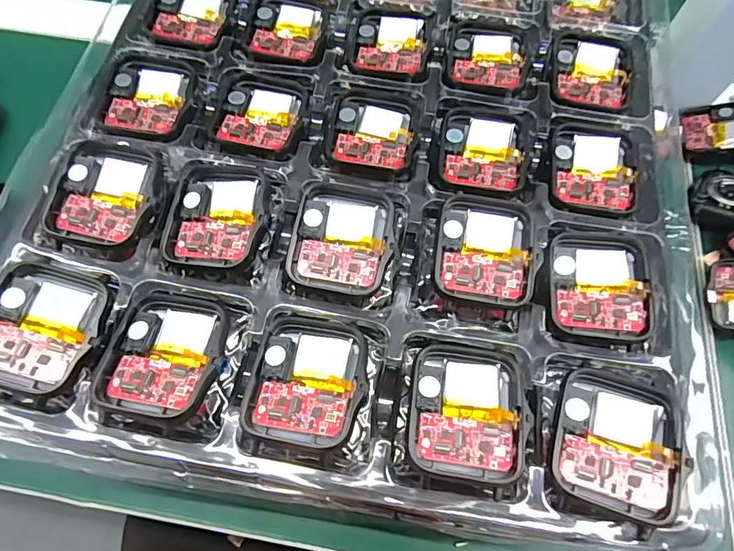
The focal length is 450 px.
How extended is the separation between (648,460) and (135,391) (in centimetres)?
16.4

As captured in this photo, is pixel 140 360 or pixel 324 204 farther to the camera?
pixel 324 204

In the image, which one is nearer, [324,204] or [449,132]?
[324,204]

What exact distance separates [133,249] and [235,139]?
0.06 metres

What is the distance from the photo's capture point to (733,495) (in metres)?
0.23

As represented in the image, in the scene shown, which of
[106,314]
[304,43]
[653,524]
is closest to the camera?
[653,524]

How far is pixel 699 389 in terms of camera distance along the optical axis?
0.26m

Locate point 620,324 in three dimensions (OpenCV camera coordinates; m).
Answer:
(0.093, 0.018, 0.169)

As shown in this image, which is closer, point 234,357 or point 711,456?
point 234,357

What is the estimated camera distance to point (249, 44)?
0.720ft

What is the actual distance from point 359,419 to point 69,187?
0.471 feet

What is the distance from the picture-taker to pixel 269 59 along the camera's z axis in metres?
0.22

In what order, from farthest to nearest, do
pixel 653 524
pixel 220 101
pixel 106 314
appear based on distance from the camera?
pixel 220 101 > pixel 106 314 > pixel 653 524

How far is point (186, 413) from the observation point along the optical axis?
14.2cm

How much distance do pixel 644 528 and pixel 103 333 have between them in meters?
0.18

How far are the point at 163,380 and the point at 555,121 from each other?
192 millimetres

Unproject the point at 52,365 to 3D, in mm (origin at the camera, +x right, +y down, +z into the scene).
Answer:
(-107, 31, 150)

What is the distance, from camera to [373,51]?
0.731ft

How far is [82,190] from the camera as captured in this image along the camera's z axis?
0.18m

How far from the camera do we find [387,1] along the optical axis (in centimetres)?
24.4

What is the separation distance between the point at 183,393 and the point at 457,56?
193mm

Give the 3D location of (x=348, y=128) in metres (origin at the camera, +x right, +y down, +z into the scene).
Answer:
(-0.008, -0.065, 0.201)

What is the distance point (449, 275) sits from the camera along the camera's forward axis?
171 mm
